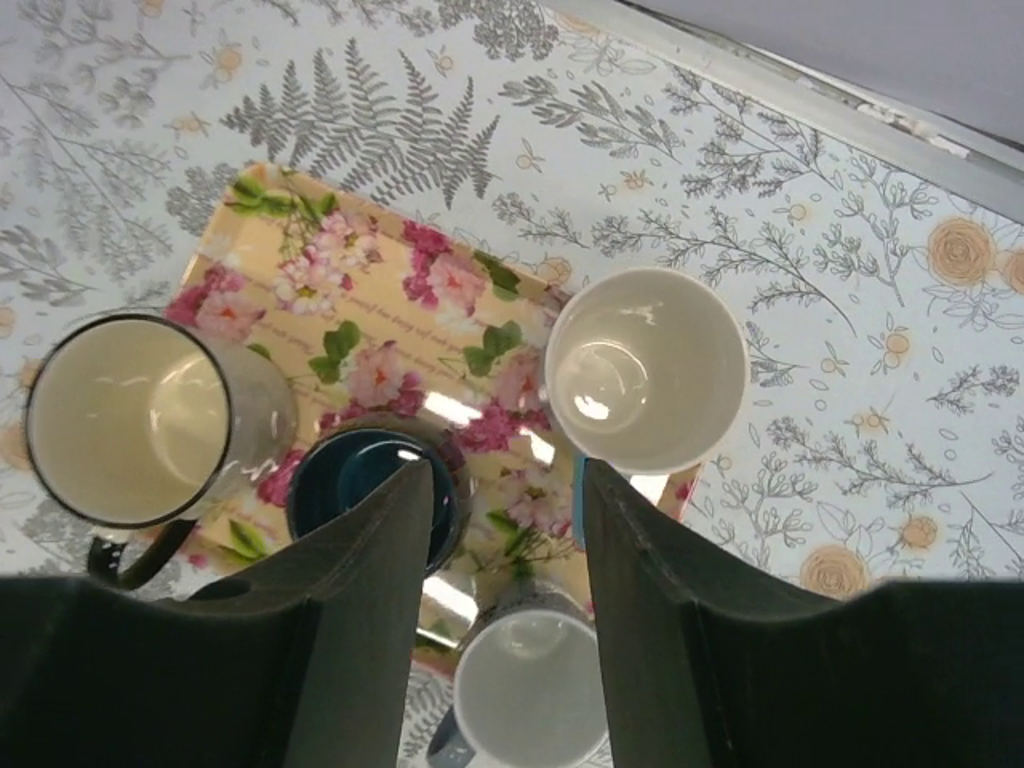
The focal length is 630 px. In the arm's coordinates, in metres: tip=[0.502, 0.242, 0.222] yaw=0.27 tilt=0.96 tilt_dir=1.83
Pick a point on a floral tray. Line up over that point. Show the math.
Floral tray: pixel (378, 312)
Spot straight below the gripper: (508, 457)
Offset right in the picture ≈ -0.072 m
Offset up in the picture ≈ 0.079 m
Picture right, in the arm's axes = (cos(yaw), sin(yaw)) = (cos(0.27), sin(0.27)) = (0.964, 0.267)
Picture up, in the arm's axes = (-sin(yaw), cos(yaw)) = (-0.267, 0.964)
Move = offset right × picture right + offset up × picture up = -0.072 × (0.964, 0.267) + 0.079 × (-0.267, 0.964) = (-0.091, 0.057) m
New position = tip + move = (0.502, 0.242) + (-0.091, 0.057) = (0.411, 0.299) m
Distance to move = √((-0.091)² + 0.057²) = 0.107 m
Already lined up (within 0.02 m)? 0.107 ≥ 0.02, so no
